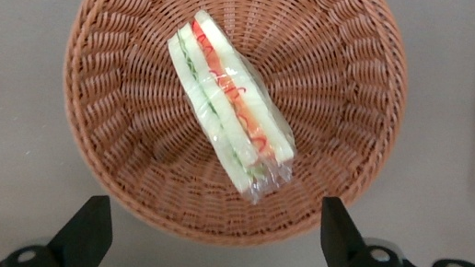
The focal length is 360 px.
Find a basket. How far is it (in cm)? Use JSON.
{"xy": [133, 138], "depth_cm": 35.6}
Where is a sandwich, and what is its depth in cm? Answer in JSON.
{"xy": [229, 103], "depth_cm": 26.4}
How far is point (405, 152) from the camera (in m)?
0.380
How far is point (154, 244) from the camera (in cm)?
40.2
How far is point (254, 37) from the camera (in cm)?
33.6
